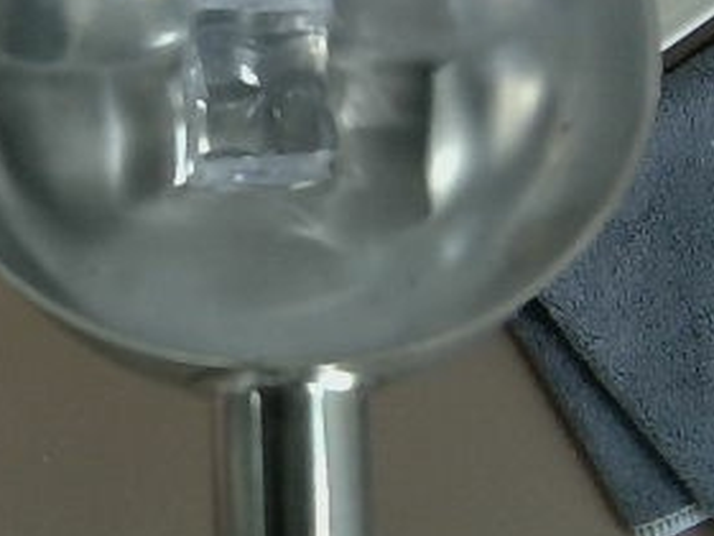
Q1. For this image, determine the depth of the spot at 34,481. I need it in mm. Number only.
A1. 348

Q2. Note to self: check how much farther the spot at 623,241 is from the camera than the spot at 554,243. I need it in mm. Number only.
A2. 201

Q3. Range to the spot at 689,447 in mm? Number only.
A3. 351

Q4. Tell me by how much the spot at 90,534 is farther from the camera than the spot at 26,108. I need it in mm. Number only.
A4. 193

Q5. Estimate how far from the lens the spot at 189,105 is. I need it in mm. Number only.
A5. 159

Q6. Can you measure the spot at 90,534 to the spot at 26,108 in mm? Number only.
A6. 221

